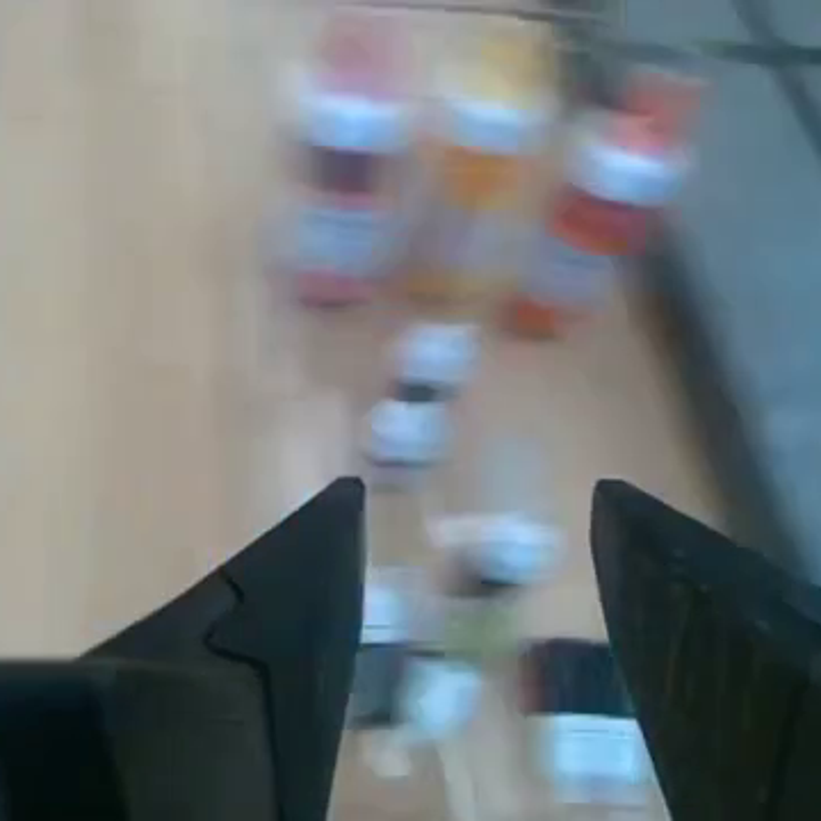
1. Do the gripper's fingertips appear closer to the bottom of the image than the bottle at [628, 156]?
Yes.
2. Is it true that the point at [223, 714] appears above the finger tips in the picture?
No.
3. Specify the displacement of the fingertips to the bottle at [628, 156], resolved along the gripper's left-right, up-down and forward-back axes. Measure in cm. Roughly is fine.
6 cm to the right / 5 cm up / 16 cm forward.
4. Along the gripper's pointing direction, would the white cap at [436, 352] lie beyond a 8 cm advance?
Yes.
